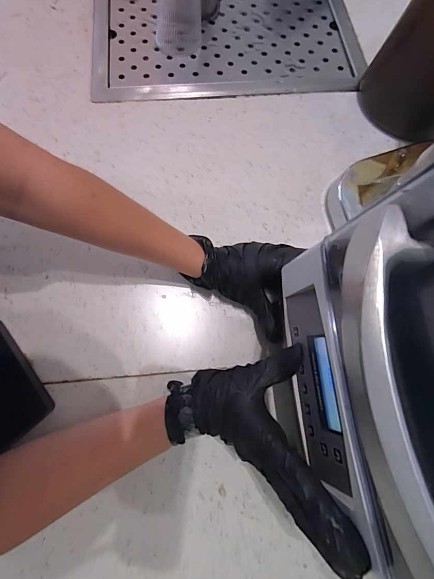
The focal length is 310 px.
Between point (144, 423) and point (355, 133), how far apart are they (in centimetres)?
47.4

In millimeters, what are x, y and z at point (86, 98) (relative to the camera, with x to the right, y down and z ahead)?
(-200, -292, 411)

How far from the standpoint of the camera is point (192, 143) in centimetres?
42.2

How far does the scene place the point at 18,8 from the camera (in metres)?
0.43

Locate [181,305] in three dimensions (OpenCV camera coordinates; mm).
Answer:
(-46, 16, 383)

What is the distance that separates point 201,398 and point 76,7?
64.5cm

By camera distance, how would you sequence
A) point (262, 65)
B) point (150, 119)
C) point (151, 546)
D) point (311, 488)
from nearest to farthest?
point (311, 488) → point (151, 546) → point (150, 119) → point (262, 65)

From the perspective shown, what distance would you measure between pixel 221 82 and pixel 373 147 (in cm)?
24.6

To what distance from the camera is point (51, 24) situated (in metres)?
0.43

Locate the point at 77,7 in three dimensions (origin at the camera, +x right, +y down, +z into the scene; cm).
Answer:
(-24.2, -49.3, 44.4)

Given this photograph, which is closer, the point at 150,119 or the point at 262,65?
the point at 150,119

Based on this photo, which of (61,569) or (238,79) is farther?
(238,79)

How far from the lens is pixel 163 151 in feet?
1.37

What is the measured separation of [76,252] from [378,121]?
473 millimetres

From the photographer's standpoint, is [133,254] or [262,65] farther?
[262,65]

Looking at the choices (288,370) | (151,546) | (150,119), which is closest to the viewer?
(288,370)

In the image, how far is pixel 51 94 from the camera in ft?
1.34

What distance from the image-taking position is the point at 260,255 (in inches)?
14.08

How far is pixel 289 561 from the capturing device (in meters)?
0.35

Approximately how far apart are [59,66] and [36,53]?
48 mm

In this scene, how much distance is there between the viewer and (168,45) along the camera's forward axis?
45.2cm

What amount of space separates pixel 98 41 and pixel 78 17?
0.07 m

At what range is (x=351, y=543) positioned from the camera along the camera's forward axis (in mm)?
228
